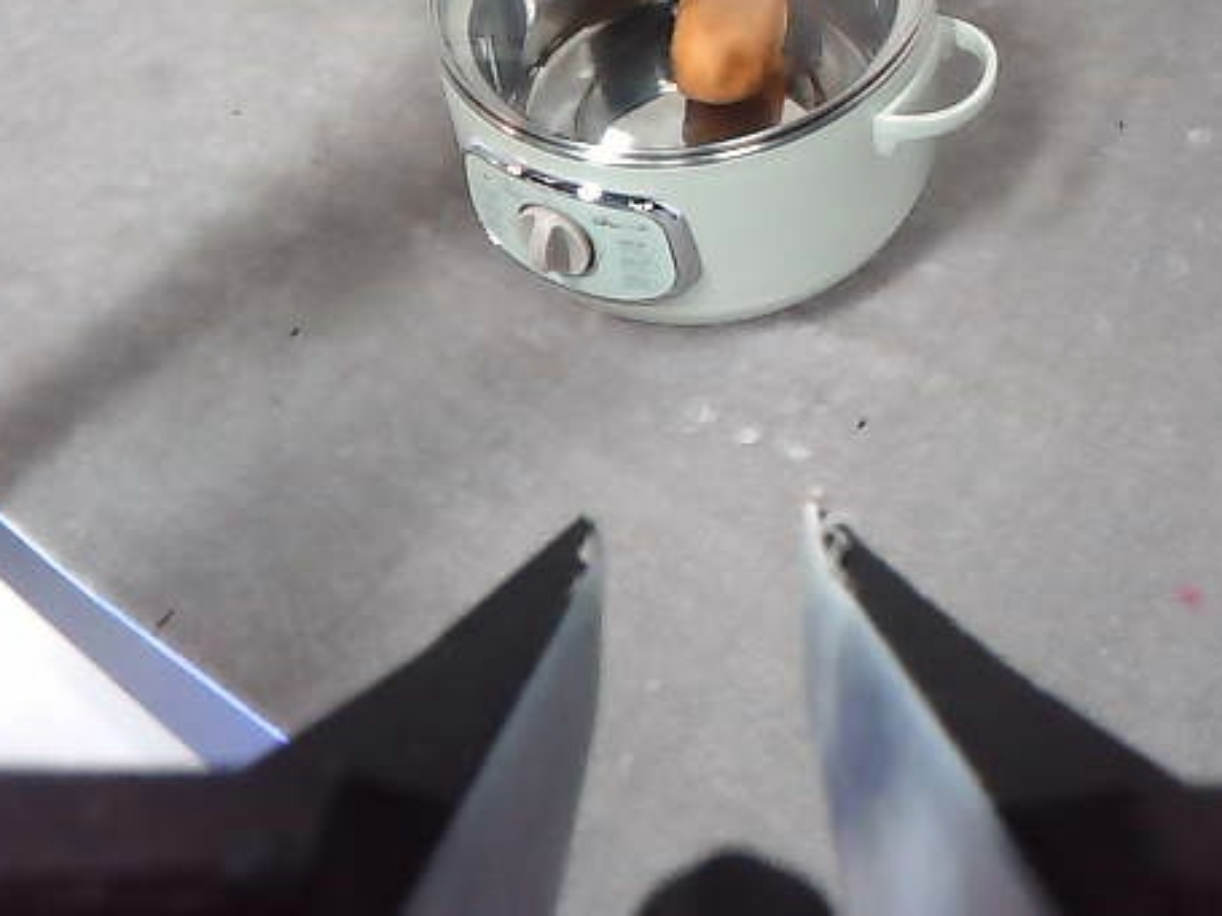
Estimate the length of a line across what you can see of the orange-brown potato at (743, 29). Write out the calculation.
Real span ≈ 5.6 cm
Edges: (675, 29), (785, 29)
Span in the image = 785 − 675 = 110 px
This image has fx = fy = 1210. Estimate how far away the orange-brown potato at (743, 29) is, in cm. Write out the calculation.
Depth = focal length × real span / span in the image = 1210 × 5.6 / 110 = 61.6 cm
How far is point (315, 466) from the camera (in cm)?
58.4
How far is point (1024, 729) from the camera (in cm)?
8.7
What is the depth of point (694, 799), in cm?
48.3
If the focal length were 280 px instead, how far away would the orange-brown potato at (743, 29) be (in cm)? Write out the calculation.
Depth = focal length × real span / span in the image = 280 × 5.6 / 110 = 14.3 cm
